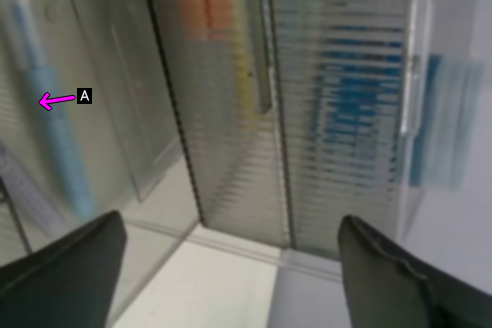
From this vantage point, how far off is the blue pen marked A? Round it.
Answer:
0.22 metres
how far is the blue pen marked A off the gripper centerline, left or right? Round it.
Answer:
0.09 metres left
